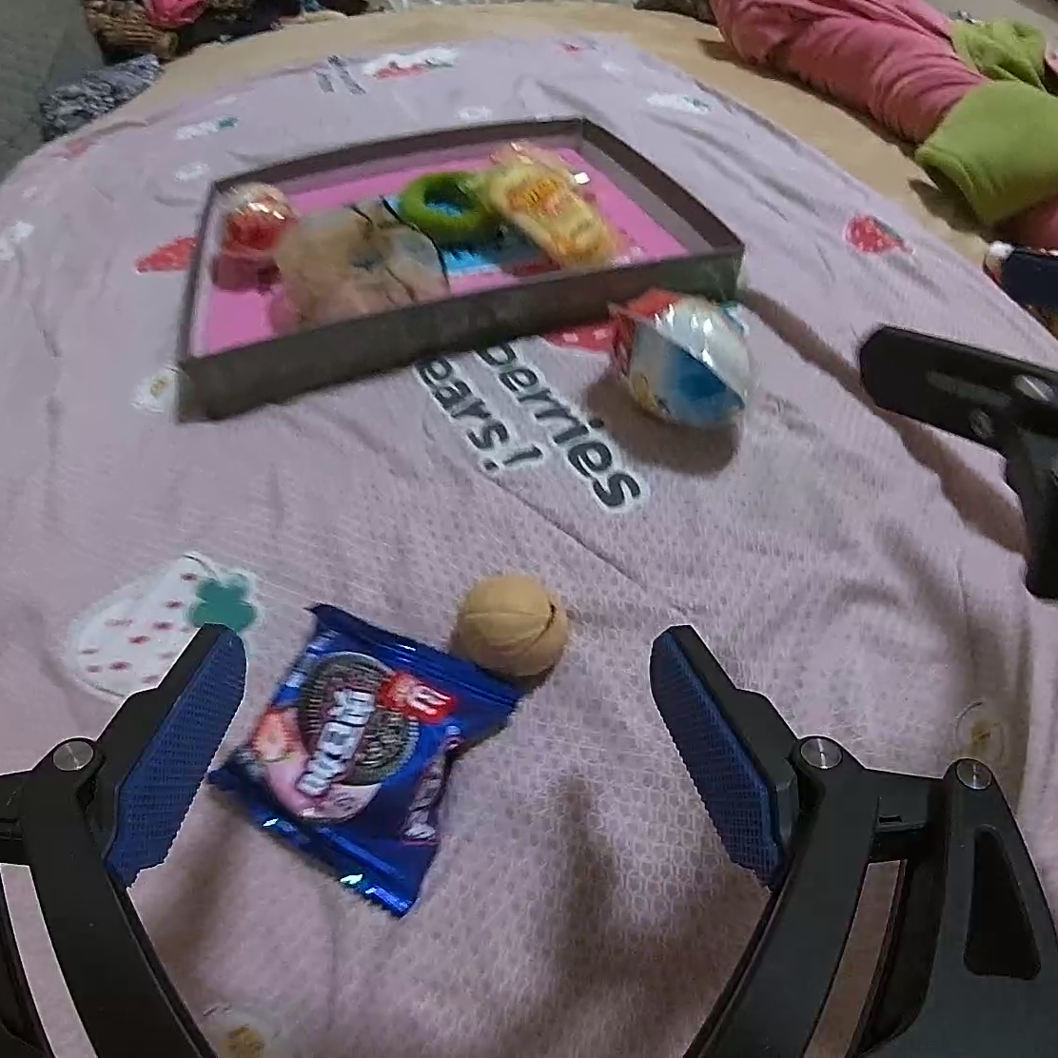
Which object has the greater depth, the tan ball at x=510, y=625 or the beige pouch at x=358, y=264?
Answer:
the beige pouch
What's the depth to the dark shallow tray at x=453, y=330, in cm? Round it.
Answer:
28 centimetres
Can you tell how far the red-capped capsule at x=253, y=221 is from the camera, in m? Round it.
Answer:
0.31 metres
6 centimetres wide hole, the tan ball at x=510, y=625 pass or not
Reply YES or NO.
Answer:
YES
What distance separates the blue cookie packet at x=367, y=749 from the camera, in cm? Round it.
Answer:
14 centimetres
